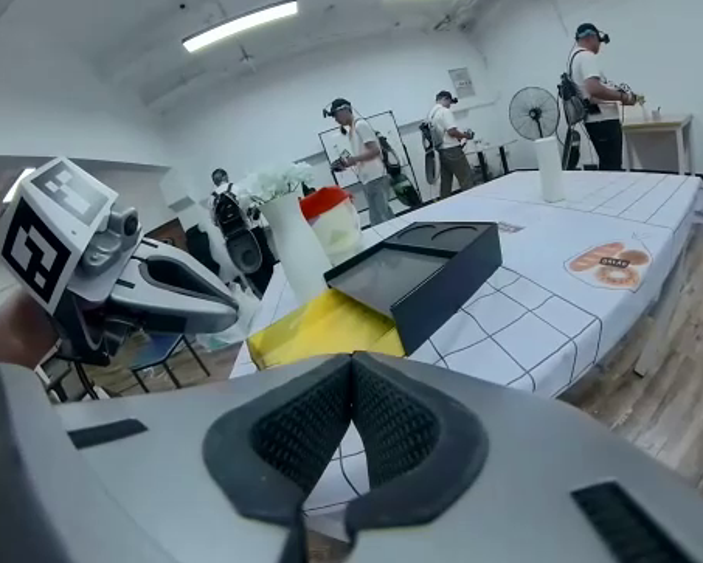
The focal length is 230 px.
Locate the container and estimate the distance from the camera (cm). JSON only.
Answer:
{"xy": [421, 267], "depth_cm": 35.5}

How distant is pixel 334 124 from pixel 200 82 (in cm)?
220.7

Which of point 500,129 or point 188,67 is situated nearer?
point 188,67

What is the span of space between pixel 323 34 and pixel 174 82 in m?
2.33

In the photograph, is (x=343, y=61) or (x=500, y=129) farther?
(x=500, y=129)

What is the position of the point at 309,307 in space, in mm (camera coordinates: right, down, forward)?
(-76, 49, 429)

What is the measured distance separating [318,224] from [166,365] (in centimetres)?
158.6

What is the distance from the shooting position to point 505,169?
298.1 cm

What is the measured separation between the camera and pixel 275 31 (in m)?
1.95

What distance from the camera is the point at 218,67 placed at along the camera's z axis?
7.333 ft

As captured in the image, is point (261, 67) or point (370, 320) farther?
point (261, 67)

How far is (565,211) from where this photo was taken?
42.5 cm

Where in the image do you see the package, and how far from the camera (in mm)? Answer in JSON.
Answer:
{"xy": [320, 329], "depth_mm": 411}

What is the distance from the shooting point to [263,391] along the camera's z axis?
0.254 feet

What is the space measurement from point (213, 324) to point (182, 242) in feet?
13.40

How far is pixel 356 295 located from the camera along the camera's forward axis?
0.36 metres

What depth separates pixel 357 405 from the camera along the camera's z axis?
0.11m

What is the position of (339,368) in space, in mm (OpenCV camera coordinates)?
(-6, 39, 104)

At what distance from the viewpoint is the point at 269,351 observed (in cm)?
38.4
